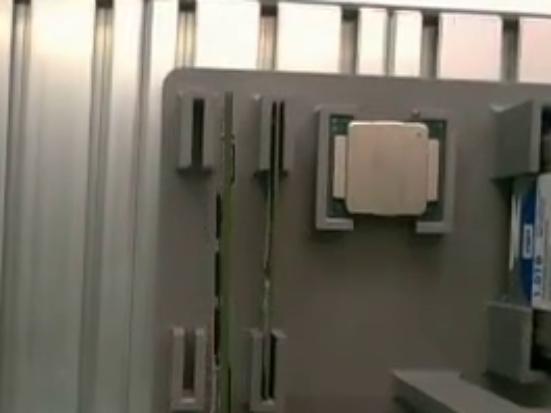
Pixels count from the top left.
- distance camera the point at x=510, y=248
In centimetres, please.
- 40.3 centimetres.
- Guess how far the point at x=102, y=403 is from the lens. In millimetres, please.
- 386 millimetres.
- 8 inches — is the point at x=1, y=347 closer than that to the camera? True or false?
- False.
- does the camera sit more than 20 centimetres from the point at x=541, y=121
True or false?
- True.
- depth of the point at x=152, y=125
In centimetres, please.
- 39.7 centimetres.
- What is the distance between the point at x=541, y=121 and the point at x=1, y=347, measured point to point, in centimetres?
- 27.2 centimetres.
